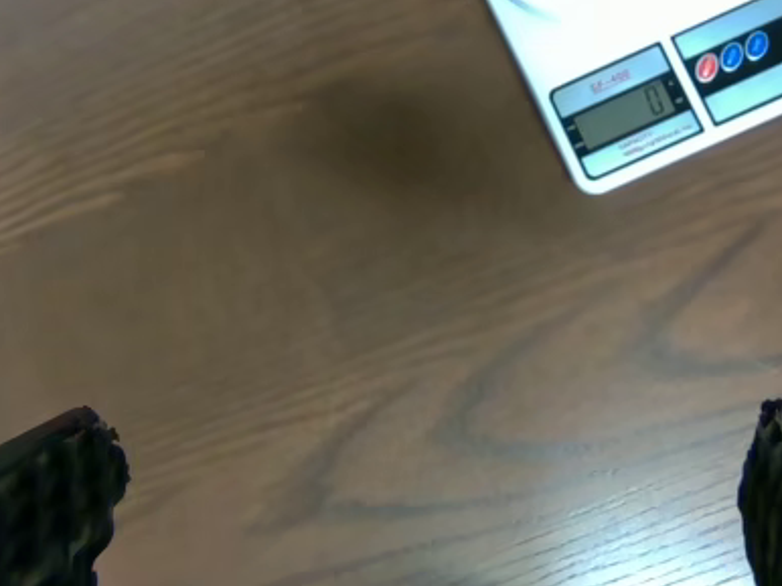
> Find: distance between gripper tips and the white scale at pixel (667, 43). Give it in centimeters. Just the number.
32.2
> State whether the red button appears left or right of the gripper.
right
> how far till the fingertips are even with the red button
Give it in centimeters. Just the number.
28.7
